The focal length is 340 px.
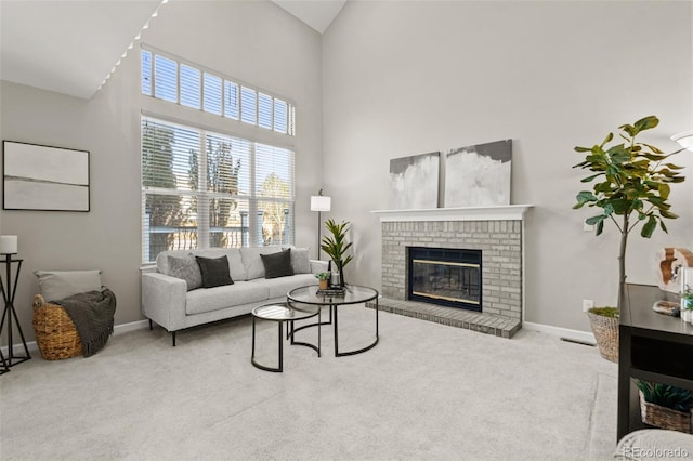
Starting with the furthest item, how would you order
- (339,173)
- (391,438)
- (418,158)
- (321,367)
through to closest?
(339,173), (418,158), (321,367), (391,438)

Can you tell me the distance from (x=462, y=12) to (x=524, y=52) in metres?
1.02

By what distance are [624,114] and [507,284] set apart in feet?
6.45

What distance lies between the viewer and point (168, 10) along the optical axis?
4.00 m

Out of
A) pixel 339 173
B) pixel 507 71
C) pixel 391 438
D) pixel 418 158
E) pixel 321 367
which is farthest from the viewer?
pixel 339 173

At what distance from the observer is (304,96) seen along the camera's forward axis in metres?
5.63

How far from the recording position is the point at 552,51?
3576 mm

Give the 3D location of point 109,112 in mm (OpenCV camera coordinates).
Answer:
(-2487, -1246, 3611)

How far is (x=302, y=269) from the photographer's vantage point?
15.6 ft

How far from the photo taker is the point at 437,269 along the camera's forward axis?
15.0ft

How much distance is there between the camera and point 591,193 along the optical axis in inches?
122

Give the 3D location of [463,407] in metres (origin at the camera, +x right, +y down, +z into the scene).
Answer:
(0.73, 1.09, 2.12)

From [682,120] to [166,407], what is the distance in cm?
455

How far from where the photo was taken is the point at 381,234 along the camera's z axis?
199 inches

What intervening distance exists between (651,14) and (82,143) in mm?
5465

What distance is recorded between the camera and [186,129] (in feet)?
13.9

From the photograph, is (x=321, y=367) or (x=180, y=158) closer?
(x=321, y=367)

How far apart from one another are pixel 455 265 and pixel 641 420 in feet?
8.92

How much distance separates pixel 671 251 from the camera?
2254 millimetres

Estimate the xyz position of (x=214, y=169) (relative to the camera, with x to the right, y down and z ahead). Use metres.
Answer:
(-1.72, -0.80, 4.50)

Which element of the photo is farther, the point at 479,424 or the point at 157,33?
the point at 157,33

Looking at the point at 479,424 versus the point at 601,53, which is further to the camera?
the point at 601,53

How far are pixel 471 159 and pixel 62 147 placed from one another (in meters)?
4.30
